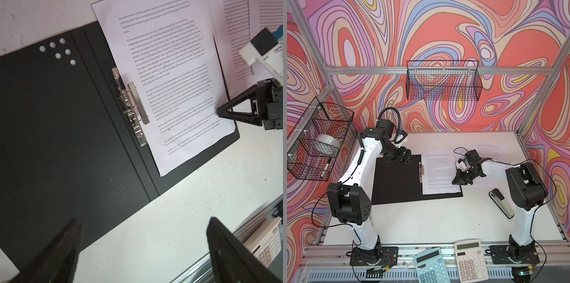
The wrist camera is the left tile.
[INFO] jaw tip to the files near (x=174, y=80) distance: 0.269 metres
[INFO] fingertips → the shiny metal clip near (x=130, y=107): 0.210 metres
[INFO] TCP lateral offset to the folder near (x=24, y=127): left by 0.170 metres
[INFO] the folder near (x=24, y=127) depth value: 0.233 metres
